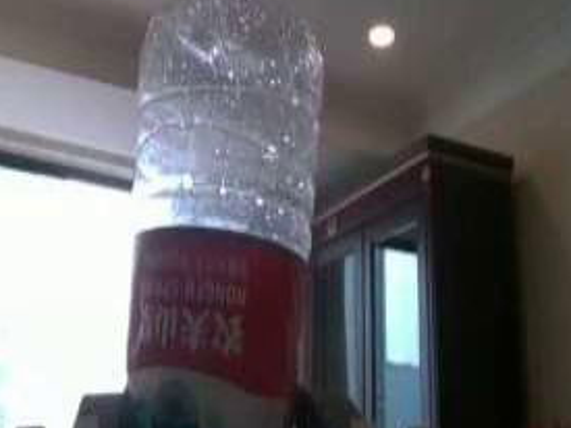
(1) I'm trying to figure out if the point at column 65, row 318 or the point at column 38, row 32 is closer to the camera. Which?
Solution: the point at column 38, row 32
(2) Give the 3D distance separating the point at column 38, row 32 and the point at column 466, row 389. Measure in meters.
Solution: 1.78 m
(3) Report the point-to-point distance between the point at column 449, row 318 and the point at column 65, row 318. Measure in meters.
Solution: 1.84 m
(4) Less than 6 m between the lens and the point at column 50, row 185?
Solution: yes
